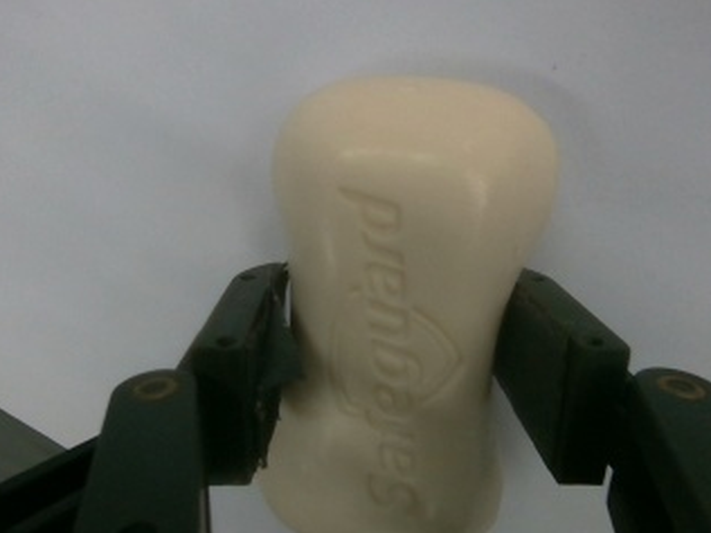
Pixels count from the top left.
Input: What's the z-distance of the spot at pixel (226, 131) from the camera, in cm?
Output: 11.2 cm
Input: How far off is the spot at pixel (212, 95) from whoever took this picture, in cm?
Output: 11.1 cm
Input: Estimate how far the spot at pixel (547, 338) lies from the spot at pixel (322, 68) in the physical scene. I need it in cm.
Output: 7.3 cm
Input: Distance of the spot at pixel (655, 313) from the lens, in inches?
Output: 4.2 in
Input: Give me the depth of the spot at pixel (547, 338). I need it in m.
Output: 0.073 m
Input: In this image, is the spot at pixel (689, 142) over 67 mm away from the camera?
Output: yes
